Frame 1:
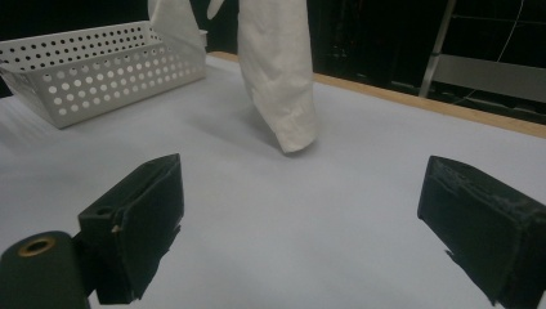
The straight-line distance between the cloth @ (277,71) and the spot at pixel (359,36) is 73.5 inches.
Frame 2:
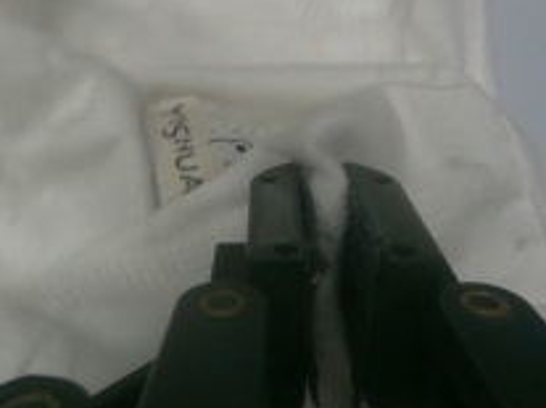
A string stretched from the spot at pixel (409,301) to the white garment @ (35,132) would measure 3.0 inches.
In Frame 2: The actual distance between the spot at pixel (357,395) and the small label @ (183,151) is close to 2.2 inches.
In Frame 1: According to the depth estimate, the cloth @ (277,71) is 11.4 inches from the camera.
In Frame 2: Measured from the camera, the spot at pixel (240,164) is 4.4 inches away.
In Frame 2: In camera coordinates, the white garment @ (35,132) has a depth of 4.2 inches.
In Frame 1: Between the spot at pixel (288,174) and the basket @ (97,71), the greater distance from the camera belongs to the basket @ (97,71).
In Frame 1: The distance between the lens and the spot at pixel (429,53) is 64.8 inches.
